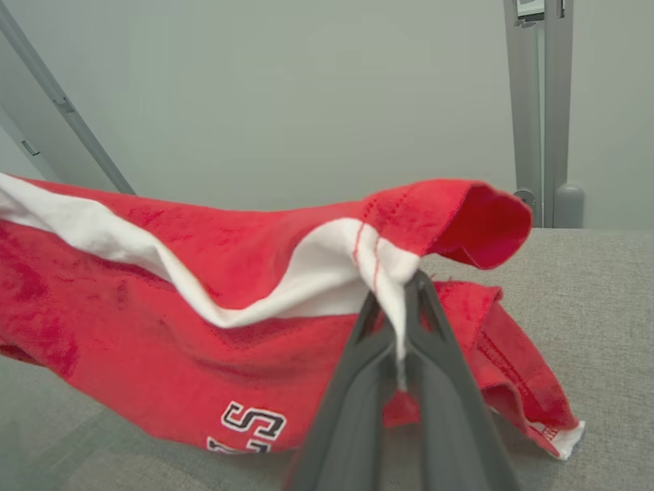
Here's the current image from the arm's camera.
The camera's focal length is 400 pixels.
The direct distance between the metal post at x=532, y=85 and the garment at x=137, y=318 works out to 0.52 metres.
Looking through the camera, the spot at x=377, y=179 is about 0.71 metres away.
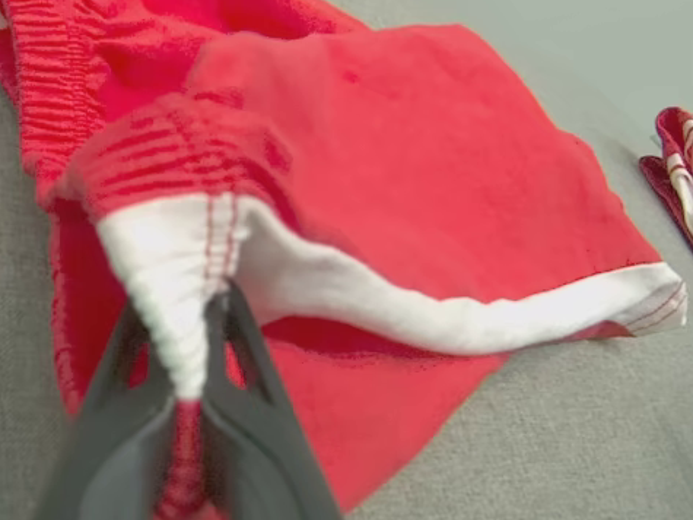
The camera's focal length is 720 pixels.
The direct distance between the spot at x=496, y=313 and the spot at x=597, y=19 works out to 0.97 metres.
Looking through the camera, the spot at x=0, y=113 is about 0.18 metres away.
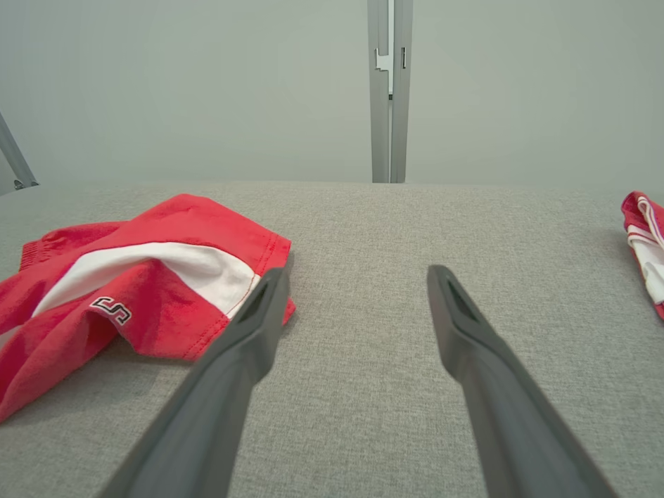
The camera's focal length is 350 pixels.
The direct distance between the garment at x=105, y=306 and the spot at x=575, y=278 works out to 0.32 metres.
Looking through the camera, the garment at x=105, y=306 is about 0.19 metres away.
